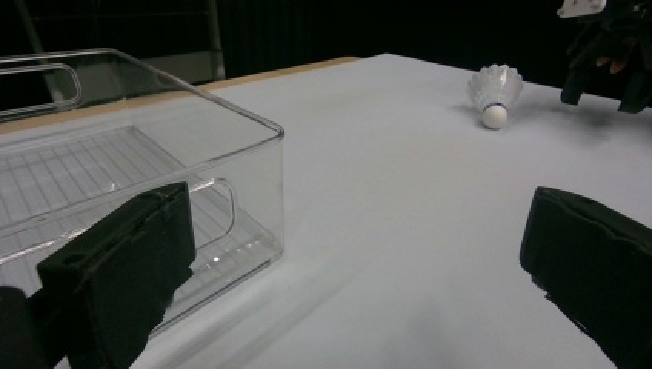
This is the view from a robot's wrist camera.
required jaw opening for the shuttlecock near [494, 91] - 57 mm.
